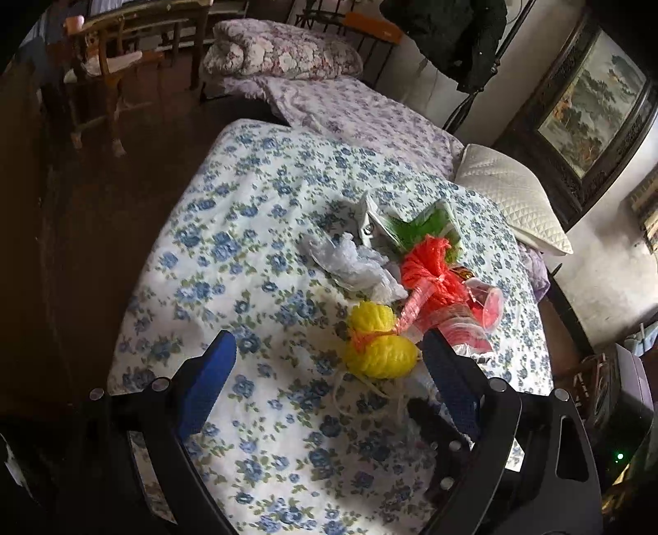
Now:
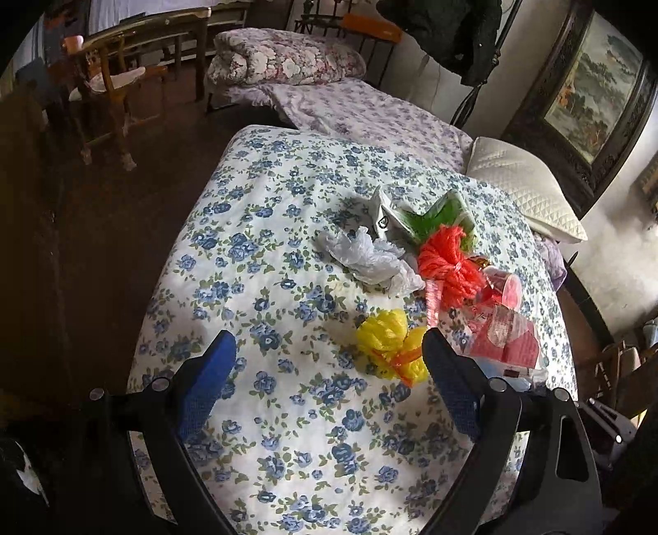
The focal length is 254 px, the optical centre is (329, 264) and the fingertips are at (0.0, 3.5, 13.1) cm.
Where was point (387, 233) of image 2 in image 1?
[371, 240]
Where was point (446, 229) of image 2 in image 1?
[431, 239]
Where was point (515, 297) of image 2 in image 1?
[497, 310]
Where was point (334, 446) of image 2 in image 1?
[311, 451]
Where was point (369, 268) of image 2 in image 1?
[351, 275]
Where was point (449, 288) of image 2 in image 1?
[431, 299]
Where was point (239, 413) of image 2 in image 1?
[217, 415]
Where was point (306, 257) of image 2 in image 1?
[289, 260]
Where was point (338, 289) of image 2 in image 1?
[319, 294]
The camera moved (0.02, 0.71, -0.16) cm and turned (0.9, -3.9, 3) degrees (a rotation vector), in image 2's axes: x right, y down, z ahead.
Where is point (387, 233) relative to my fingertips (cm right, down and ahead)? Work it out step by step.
Match in image 1: (371, 240)
Lens distortion: small
Without the rotation = (371, 240) rotated by (-0.9, 3.9, -3) degrees = (388, 241)
Disparity in y = 241 − 233 = 8 px, too small to triangulate
Depth ≈ 21.5 cm
Right of the camera = (x − centre x) × depth ÷ focal length = (387 − 329) × 21.5 ÷ 254 = 4.9 cm
Down from the camera = (y − centre y) × depth ÷ focal length = (233 − 264) × 21.5 ÷ 254 = -2.6 cm
Offset = (right, down, depth) − fingertips = (4.9, -2.6, 21.5) − (0.0, 3.5, 13.1) = (4.9, -6.1, 8.4) cm
Would the fingertips close on that exact spot? no
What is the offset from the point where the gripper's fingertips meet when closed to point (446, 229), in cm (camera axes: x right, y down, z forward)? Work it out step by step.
Match in image 1: (431, 239)
Lens distortion: small
Without the rotation = (431, 239) rotated by (-0.9, 3.9, -3) degrees = (450, 236)
Disparity in y = 236 − 229 = 7 px, too small to triangulate
Depth ≈ 17.5 cm
Right of the camera ≈ 8.7 cm
Down from the camera ≈ -2.6 cm
Offset = (right, down, depth) − fingertips = (8.7, -2.6, 17.5) − (0.0, 3.5, 13.1) = (8.7, -6.1, 4.4) cm
Would the fingertips close on that exact spot? no
